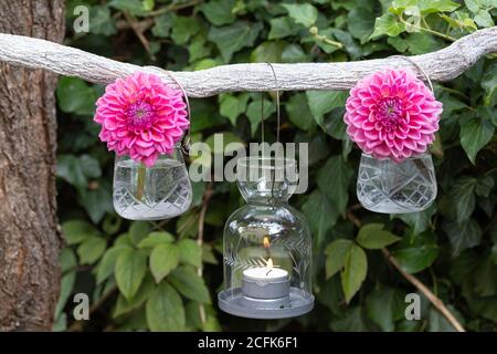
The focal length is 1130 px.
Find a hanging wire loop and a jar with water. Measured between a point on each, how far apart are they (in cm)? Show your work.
Hanging wire loop: at (187, 102), depth ≈ 92.8 cm
Jar with water: at (151, 188), depth ≈ 95.0 cm
Gap across the image ≈ 7.7 cm
Depth gap = 95.0 - 92.8 = 2.2 cm
Distance = √(gap across the image² + depth gap²) = √(7.7² + 2.2²) = 8.0 cm
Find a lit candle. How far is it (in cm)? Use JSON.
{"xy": [265, 282], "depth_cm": 94.6}
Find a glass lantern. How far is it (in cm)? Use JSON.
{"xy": [266, 245], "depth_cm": 95.7}
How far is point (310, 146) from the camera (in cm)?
124.9
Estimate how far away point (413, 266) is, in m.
1.242
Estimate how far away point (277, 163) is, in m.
0.953
